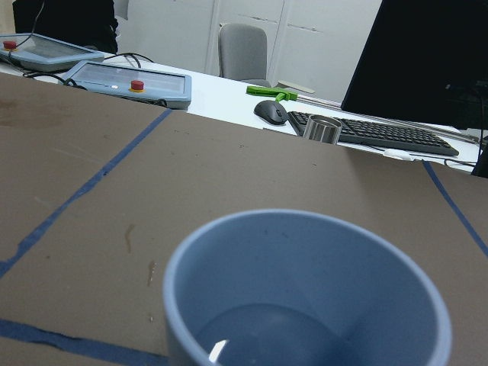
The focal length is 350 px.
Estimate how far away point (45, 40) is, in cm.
104.6
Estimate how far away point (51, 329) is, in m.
0.200
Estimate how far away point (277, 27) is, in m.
2.236
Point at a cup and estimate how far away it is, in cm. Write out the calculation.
Pixel: (322, 129)
Endpoints: (306, 125), (340, 132)
Span in the image = √((340 - 306)² + (132 - 125)²) = 35 px
Actual span ≈ 5.5 cm
Depth = focal length · actual span / span in the image = 350 · 5.5 / 35 = 55.0 cm
